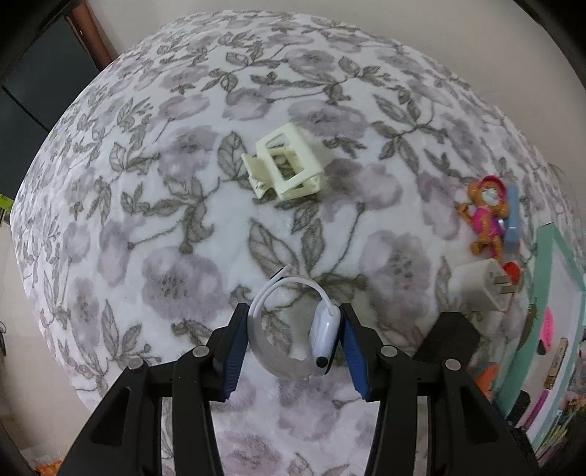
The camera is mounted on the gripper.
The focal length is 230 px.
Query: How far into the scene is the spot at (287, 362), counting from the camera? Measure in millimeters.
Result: It's roughly 109 mm from the lens.
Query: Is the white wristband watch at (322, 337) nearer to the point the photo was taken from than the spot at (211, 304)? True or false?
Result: true
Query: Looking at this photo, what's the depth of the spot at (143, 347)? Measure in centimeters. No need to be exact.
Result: About 14 cm from the camera.
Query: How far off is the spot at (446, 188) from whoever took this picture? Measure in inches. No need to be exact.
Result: The spot at (446, 188) sits about 7 in away.
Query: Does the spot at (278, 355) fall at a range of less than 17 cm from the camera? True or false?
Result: true
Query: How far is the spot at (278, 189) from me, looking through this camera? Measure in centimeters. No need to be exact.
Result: Somewhere near 15 cm.
